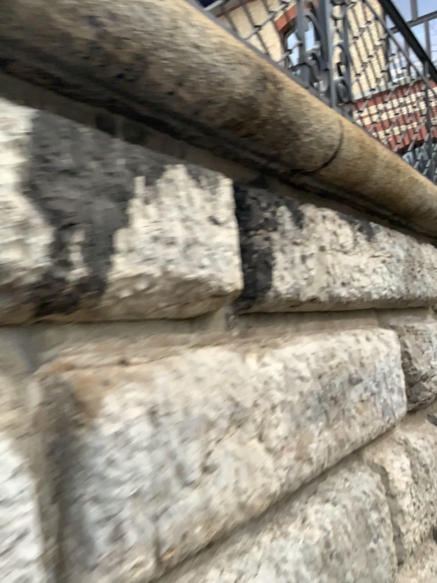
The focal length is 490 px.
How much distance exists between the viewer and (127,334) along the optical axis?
0.94 meters

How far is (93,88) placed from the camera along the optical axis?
87cm

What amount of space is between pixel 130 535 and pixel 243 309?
61cm

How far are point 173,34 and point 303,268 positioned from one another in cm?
73

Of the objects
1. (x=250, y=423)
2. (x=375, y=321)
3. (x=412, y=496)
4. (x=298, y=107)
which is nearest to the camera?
(x=250, y=423)

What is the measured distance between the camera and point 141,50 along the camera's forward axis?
801 mm

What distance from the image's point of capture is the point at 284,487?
3.65ft

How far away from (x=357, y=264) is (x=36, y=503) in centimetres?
131

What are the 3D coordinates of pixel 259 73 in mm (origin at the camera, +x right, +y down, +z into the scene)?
(89, -453, 1041)

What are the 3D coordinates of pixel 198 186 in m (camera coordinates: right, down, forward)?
(-0.04, -0.21, 1.02)

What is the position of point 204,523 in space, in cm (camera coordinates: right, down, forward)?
(-2, 44, 89)

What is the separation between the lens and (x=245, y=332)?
1.23 meters

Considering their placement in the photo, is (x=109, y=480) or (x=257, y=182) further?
(x=257, y=182)

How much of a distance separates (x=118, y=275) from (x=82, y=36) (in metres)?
0.37

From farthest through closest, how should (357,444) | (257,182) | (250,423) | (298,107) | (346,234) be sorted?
(346,234)
(357,444)
(257,182)
(298,107)
(250,423)

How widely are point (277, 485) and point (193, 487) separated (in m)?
0.29

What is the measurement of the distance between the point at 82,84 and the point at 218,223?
0.39m

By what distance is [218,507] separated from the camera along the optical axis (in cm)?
92

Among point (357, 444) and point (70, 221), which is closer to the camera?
point (70, 221)

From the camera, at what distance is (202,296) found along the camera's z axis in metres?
1.02

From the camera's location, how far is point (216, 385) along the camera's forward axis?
0.98 m

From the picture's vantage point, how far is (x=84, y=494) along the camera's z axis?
74cm

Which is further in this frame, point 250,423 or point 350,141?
point 350,141
